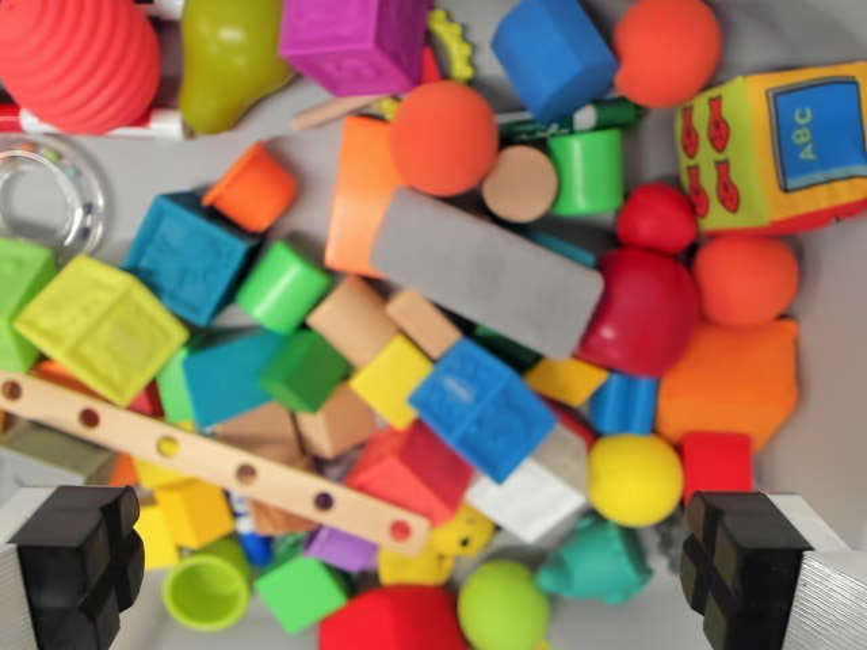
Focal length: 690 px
For the green cylinder located at <588, 159> to come early in a sideways sweep across the picture, which side should the sweep start on, right or left? -> right
Does moving the yellow ball located at <637, 473> to the image centre require decreasing its x-coordinate? -> yes
A horizontal line sweeps down the photo from the top edge. Which of the green ball located at <504, 612> or the blue letter cube located at <474, 400> does it touch first? -> the blue letter cube
Reading the picture upward from its lower edge, which comes last, the blue letter cube located at <474, 400> or the green ball located at <504, 612>? -> the blue letter cube
From the camera's view, does putting your hand on the left side of the green ball located at <504, 612> and pushing move the green ball located at <504, 612> toward the yellow ball located at <637, 473>? -> yes
Hit the green cylinder located at <588, 159> from its left side, as seen in the image: would it move toward the picture's middle? -> no
